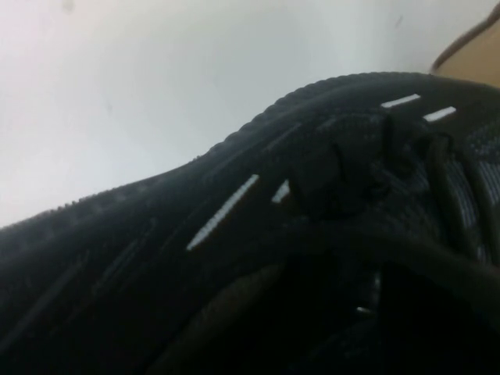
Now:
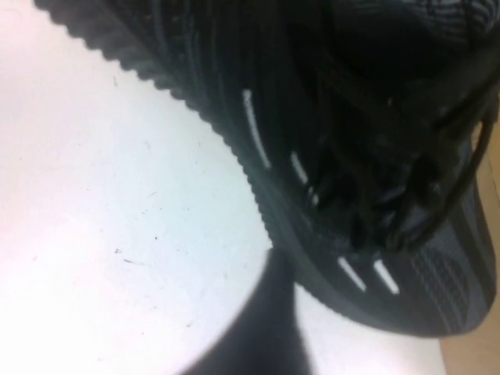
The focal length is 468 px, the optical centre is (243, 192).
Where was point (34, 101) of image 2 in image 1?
[12, 135]
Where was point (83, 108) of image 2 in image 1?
[72, 140]
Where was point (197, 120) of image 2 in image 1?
[207, 147]
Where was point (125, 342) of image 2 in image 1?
out of view
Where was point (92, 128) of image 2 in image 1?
[84, 164]
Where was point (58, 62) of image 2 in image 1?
[38, 87]
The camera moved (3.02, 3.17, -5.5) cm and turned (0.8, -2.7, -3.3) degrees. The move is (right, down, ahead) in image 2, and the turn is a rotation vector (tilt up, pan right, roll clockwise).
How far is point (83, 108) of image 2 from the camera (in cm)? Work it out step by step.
In image 1: (72, 140)
Lens distortion: small
Without the rotation = (72, 140) rotated by (-0.8, 2.7, 3.3) degrees = (100, 138)
Disparity in y = 138 - 108 = 30 px
Pixels from centre = 138 - 192 = -54 px
Depth = (focal length * move down - pixels from centre * move ahead) / disparity = (468 * 3.17 - (-54) * (-5.5)) / 30 = (1483.56 - 297) / 30 = 1186.56 / 30 = 39.6 cm
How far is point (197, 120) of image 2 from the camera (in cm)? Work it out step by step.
In image 1: (207, 147)
Lens distortion: small
Without the rotation = (207, 147) rotated by (-0.8, 2.7, 3.3) degrees = (232, 152)
Disparity in x = 232 - 197 = 35 px
Pixels from centre = 232 - 243 = -11 px
Depth = (focal length * move right - pixels from centre * move ahead) / disparity = (468 * 3.02 - (-11) * (-5.5)) / 35 = (1413.36 - 60.5) / 35 = 1352.86 / 35 = 38.7 cm
